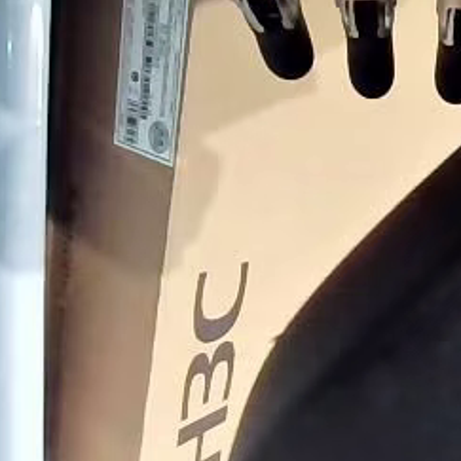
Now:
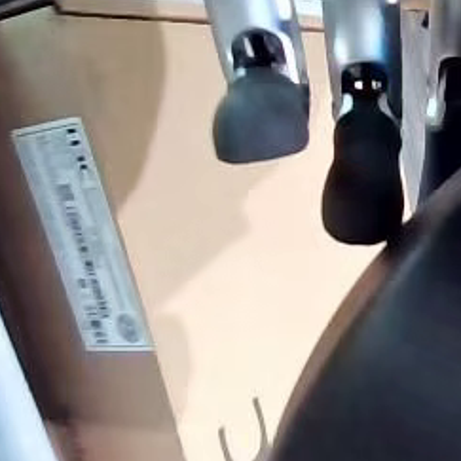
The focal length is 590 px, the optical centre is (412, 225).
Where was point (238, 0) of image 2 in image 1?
moved
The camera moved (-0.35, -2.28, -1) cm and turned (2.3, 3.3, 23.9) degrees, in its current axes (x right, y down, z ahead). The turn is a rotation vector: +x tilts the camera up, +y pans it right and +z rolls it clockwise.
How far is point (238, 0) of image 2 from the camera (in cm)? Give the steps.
Same point in image 1: it moved, so can't triangulate
Estimated depth ~ 10.8 cm
